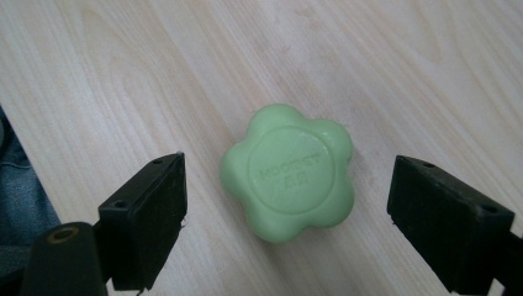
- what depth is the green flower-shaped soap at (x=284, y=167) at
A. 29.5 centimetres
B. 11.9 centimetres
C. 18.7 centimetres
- B
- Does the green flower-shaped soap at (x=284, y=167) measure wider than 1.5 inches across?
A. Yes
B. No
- A
